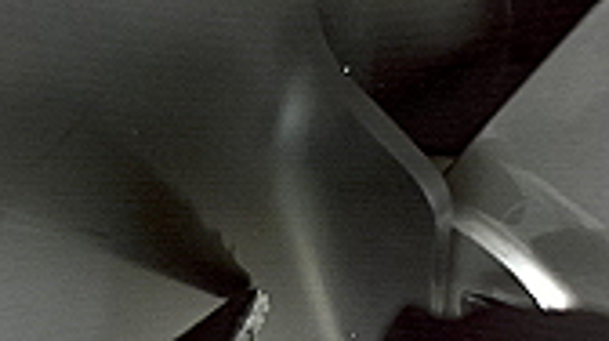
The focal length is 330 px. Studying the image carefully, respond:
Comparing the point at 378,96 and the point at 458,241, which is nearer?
the point at 458,241

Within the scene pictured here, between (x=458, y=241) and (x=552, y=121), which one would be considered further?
(x=458, y=241)

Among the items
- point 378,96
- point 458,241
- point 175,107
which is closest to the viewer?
point 175,107

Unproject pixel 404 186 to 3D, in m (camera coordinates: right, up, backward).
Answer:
(0.036, -0.003, -0.113)

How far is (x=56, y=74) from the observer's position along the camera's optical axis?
0.263 feet

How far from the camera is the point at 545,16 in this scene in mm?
216

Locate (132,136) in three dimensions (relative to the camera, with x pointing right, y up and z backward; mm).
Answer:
(-48, 13, -93)

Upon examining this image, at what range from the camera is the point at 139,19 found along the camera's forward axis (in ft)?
0.29

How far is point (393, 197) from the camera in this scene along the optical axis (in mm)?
117

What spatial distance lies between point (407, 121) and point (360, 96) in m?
0.06

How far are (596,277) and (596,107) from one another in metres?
0.06

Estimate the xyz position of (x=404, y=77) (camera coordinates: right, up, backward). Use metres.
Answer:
(0.061, 0.060, -0.191)

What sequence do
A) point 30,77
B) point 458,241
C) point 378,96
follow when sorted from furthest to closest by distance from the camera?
point 378,96, point 458,241, point 30,77

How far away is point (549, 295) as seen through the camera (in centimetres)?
11.1

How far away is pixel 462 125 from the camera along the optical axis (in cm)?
16.3

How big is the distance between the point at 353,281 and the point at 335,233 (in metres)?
0.03

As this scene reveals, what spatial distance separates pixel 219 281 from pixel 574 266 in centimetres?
12.4

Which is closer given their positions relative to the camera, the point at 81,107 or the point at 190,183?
the point at 81,107

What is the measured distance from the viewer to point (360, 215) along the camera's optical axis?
0.13 meters

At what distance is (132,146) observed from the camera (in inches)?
3.71

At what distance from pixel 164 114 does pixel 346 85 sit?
0.07 m

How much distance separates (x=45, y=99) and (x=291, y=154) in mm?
75

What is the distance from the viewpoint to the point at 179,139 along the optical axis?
0.333 feet
